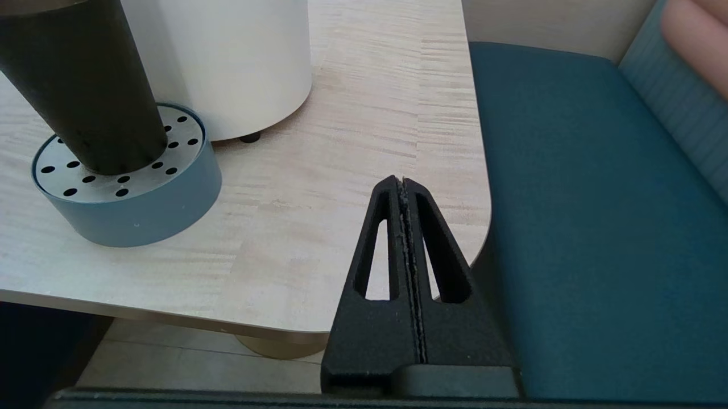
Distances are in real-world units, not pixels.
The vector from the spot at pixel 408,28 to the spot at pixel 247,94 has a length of 13.4 in.
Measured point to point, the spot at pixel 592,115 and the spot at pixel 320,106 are 32.1 in apart.
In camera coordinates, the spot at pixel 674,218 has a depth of 27.0 in.
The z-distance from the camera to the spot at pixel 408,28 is 21.8 in.
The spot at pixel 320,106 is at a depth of 16.0 in.
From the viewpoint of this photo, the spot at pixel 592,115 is 35.9 in away.
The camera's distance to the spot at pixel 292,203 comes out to 12.1 in.
